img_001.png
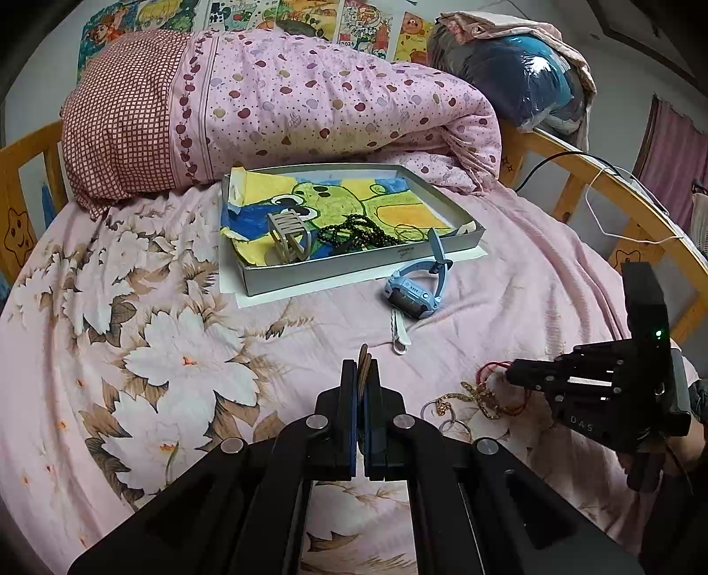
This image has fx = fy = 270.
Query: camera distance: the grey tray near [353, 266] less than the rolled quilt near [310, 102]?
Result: Yes
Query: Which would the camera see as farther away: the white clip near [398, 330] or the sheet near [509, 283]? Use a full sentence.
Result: Of the white clip near [398, 330] and the sheet near [509, 283], the one with the larger depth is the sheet.
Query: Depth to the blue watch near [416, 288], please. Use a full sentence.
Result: From where the picture was taken, the blue watch near [416, 288] is about 252 millimetres away.
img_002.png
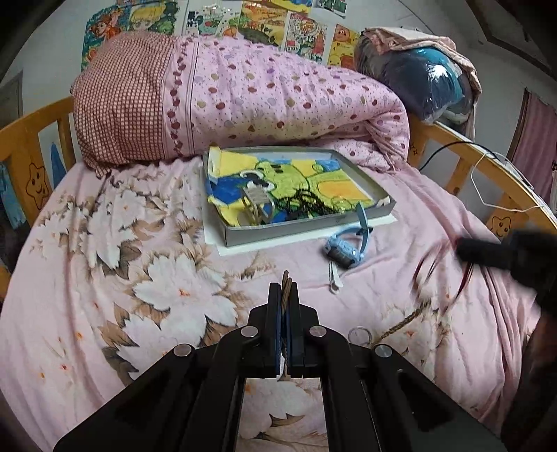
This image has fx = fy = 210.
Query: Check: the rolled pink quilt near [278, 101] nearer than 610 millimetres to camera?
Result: Yes
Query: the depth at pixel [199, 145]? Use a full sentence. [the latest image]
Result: Measured from the camera, pixel [199, 145] is 421 millimetres away.
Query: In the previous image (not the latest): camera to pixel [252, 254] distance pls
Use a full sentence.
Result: Pixel [252, 254] is at a depth of 281 millimetres.
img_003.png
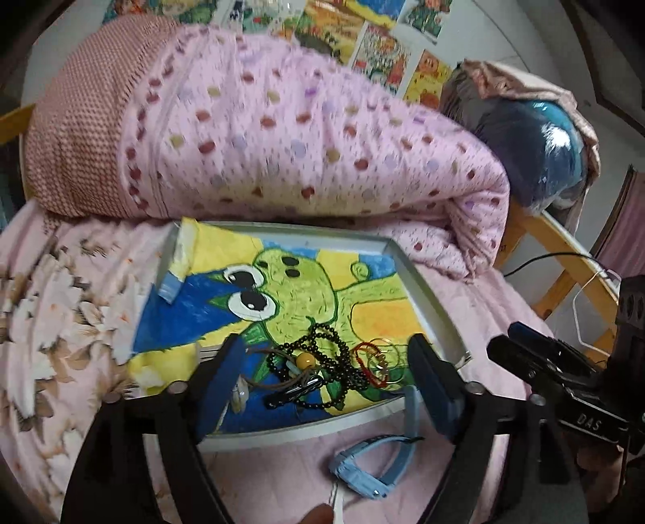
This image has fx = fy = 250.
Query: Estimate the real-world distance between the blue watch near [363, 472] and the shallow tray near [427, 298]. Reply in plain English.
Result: Straight-line distance, the blue watch near [363, 472] to the shallow tray near [427, 298]: 265 millimetres.
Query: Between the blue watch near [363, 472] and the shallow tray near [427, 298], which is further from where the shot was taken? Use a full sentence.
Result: Seen from the camera, of the shallow tray near [427, 298] and the blue watch near [363, 472] the further one is the shallow tray.
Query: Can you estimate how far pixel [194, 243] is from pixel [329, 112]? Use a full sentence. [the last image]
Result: A string stretched from pixel [329, 112] to pixel [194, 243] would measure 237 millimetres.
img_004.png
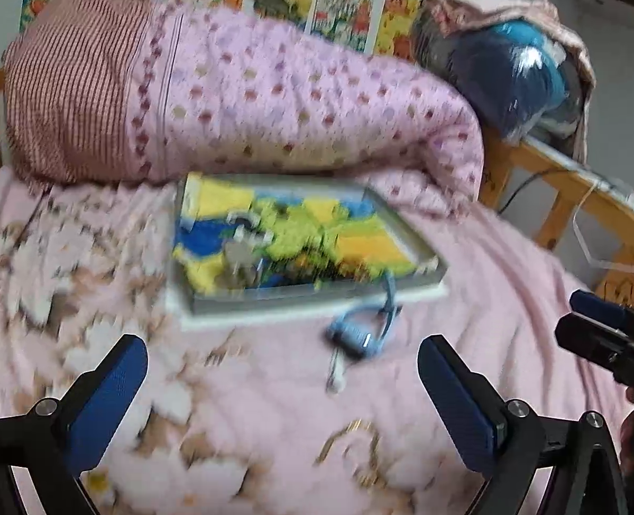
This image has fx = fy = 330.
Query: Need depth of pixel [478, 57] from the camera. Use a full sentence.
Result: Pixel [478, 57] sits 569 millimetres from the camera.
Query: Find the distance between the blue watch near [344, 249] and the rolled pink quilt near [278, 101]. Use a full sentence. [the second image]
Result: As the crow flies, the blue watch near [344, 249] to the rolled pink quilt near [278, 101] is 339 millimetres.
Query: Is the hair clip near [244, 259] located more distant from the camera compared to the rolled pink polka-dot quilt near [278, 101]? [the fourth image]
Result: No
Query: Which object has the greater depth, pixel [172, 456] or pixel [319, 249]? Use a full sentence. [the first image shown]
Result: Seen from the camera, of pixel [172, 456] and pixel [319, 249] the further one is pixel [319, 249].
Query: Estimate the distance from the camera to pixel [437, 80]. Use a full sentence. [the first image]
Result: Pixel [437, 80] appears at a camera distance of 389 millimetres.
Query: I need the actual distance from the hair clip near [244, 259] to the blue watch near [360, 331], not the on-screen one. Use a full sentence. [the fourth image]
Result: The distance of the hair clip near [244, 259] from the blue watch near [360, 331] is about 134 millimetres.
